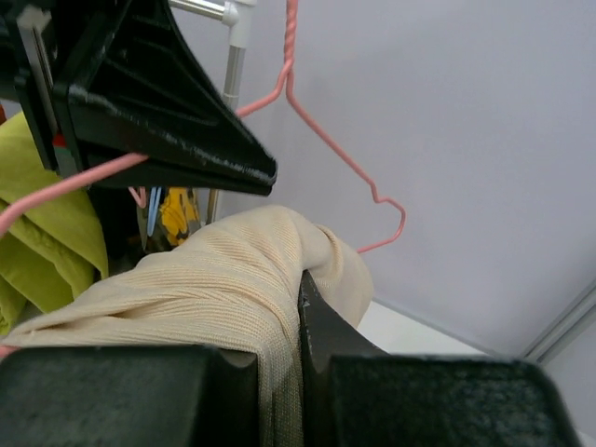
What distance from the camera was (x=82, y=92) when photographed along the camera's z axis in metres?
0.12

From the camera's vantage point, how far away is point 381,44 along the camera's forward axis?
554 millimetres

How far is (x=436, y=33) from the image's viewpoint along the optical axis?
524 mm

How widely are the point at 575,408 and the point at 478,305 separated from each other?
0.21 m

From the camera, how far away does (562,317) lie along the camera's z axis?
652mm

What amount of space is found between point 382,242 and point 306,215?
0.524 ft

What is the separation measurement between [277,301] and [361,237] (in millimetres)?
642

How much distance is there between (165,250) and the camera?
1.750ft

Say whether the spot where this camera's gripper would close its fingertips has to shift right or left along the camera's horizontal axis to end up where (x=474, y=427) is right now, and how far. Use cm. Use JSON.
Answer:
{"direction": "right", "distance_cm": 1.8}

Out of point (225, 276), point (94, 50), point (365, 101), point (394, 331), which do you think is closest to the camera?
point (225, 276)

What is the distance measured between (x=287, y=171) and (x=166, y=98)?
573 mm

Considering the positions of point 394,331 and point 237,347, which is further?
point 394,331

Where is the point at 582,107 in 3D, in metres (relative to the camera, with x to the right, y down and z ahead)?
(0.398, -0.167, 0.505)

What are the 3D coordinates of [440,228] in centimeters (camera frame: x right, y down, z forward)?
(25.9, 0.3, 65.9)

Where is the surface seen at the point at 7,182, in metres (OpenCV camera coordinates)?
(-0.322, -0.050, 0.401)

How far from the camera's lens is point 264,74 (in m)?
0.64

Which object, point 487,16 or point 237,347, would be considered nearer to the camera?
point 237,347

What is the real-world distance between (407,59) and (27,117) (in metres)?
0.54

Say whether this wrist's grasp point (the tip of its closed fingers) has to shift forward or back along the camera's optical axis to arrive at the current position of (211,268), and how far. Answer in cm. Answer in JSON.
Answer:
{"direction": "back", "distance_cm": 4.6}

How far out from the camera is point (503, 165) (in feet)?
1.88

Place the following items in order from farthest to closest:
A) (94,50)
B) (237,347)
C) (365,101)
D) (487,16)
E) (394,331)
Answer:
(394,331) > (365,101) > (487,16) > (94,50) > (237,347)

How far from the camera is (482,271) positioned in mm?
671

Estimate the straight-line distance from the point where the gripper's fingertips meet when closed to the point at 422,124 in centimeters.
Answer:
51.7

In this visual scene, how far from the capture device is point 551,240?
0.60 meters

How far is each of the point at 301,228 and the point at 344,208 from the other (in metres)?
0.58

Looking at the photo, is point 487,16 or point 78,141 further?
point 487,16

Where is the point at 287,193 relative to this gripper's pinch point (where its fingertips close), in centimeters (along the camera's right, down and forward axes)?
(-1.8, -8.8, 59.0)
